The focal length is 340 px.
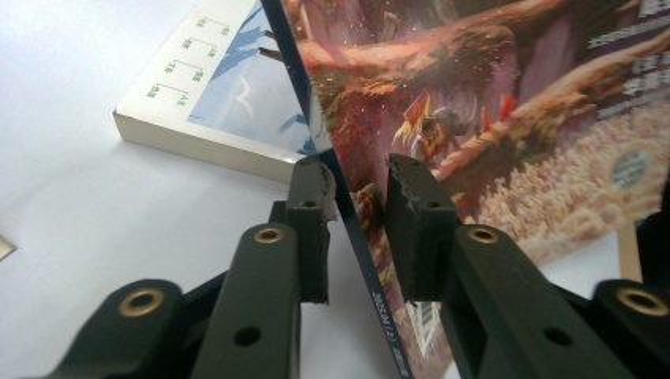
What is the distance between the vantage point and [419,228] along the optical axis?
0.262ft

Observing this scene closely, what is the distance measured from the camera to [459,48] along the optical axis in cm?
12.3

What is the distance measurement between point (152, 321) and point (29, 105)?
0.184 metres

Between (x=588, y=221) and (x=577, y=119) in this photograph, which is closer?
(x=577, y=119)

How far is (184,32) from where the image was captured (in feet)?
0.665

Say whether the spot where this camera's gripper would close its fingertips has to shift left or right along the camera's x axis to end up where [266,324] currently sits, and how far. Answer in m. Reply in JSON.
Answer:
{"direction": "left", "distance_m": 0.020}

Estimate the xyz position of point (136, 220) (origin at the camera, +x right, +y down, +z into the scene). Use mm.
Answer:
(-88, 14, 152)

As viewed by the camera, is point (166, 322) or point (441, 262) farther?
point (441, 262)

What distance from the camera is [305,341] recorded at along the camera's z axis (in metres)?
0.142

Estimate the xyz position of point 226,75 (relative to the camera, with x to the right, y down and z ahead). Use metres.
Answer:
(-0.060, -0.064, 0.193)

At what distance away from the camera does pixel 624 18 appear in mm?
148

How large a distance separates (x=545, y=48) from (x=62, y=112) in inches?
8.96

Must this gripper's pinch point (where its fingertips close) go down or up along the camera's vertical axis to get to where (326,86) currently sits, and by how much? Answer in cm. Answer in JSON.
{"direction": "up", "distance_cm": 3.8}

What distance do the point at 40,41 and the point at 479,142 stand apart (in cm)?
24.4

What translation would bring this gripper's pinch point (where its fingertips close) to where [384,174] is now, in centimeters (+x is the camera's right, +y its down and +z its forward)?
(0.6, -1.1, 0.1)

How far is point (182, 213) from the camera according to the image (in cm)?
15.9

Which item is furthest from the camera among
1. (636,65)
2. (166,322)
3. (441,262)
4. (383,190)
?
(636,65)

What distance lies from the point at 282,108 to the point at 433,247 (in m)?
0.135

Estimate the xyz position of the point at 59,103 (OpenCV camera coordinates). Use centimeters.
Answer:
(-14.2, -4.4, 17.6)

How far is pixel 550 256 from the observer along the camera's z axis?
0.176m

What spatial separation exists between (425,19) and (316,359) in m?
0.135

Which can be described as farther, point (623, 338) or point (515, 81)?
point (515, 81)

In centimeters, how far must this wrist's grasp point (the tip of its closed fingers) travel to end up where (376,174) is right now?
1.2

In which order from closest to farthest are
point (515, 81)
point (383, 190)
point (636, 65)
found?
point (383, 190), point (515, 81), point (636, 65)

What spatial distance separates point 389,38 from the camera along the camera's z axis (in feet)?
0.369

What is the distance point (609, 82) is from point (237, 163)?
0.181 meters

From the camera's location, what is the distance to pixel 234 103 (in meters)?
0.183
